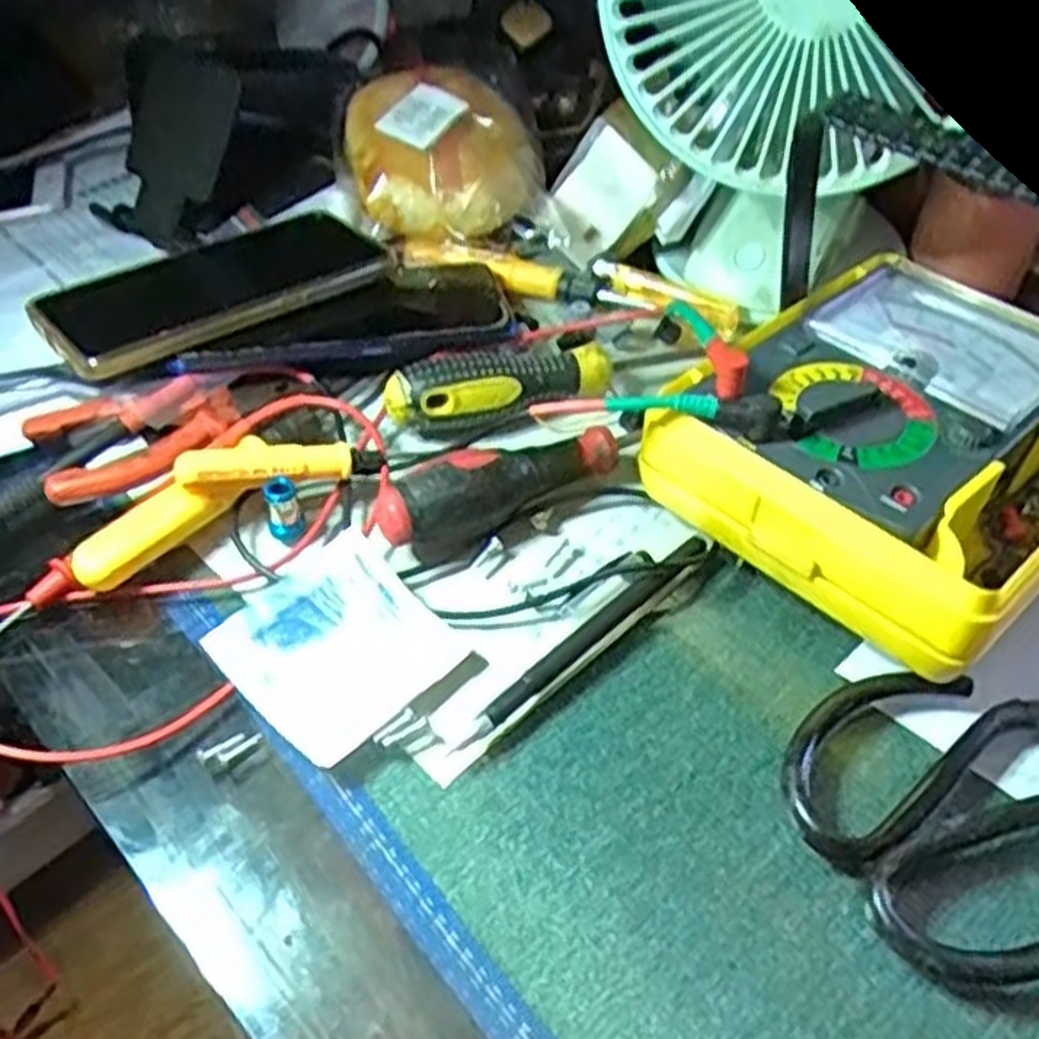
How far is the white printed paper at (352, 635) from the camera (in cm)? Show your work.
Edges: (257, 712), (405, 586)
Real size ≈ 7.0 cm
Size in pixels = sqrt((405 - 257)^2 + (712 - 586)^2) = 194 px
Focal length ≈ 1010 px
Distance = focal length * real size / size in pixels = 1010 * 7.0 / 194 = 36.4 cm
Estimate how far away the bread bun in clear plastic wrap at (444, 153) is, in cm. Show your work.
Edges: (342, 153), (541, 153)
Real size ≈ 10.5 cm
Size in pixels = 541 - 342 = 199 px
Distance = focal length * real size / size in pixels = 1010 * 10.5 / 199 = 53.3 cm
